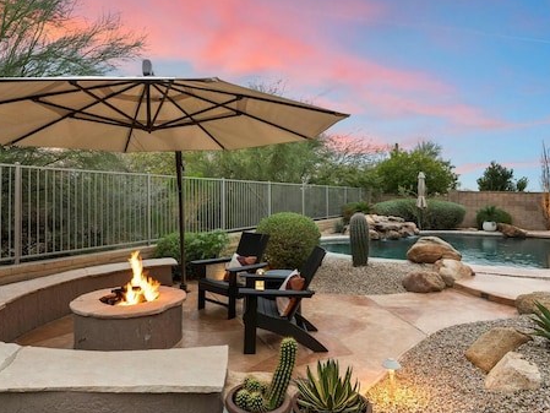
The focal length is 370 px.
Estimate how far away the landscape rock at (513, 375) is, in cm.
263.3
